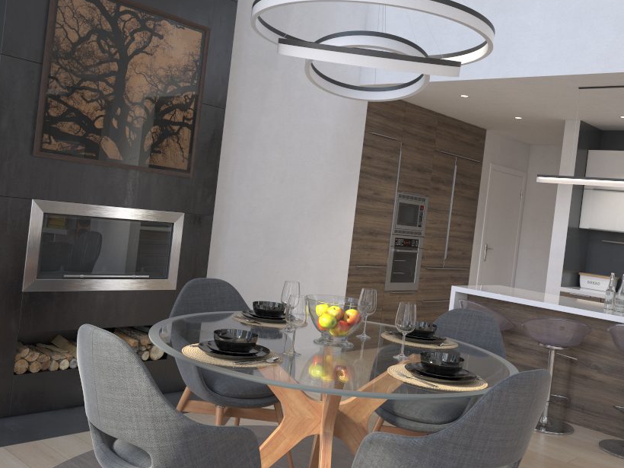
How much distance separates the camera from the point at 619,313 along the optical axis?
467cm

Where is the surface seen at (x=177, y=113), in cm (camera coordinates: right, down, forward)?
(-86, -77, 433)

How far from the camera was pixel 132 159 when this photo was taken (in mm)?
4136

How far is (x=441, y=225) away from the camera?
7.37 meters

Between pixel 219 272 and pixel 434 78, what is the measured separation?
237 centimetres

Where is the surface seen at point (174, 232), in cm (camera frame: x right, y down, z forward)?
(-89, -1, 443)

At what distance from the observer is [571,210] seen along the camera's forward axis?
658cm

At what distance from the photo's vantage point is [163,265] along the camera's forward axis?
4415mm

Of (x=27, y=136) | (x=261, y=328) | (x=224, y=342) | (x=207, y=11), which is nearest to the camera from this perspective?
(x=224, y=342)

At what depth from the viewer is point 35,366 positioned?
3868mm

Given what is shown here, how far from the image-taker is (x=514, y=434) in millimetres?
2132

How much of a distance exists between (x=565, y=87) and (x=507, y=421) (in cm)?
382

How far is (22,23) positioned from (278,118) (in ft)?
7.34

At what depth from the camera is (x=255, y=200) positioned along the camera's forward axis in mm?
5346

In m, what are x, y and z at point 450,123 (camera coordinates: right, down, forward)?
(1.50, -1.20, 7.28)

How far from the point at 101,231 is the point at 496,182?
5.43 m

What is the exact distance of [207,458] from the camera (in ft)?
6.74

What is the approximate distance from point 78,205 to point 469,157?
16.1ft

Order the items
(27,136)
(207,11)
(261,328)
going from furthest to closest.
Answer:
(207,11) → (27,136) → (261,328)

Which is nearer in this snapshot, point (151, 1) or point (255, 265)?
point (151, 1)

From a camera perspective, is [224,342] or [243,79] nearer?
[224,342]

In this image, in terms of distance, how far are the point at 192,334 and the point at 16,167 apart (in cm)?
164

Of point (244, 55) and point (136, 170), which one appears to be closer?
point (136, 170)
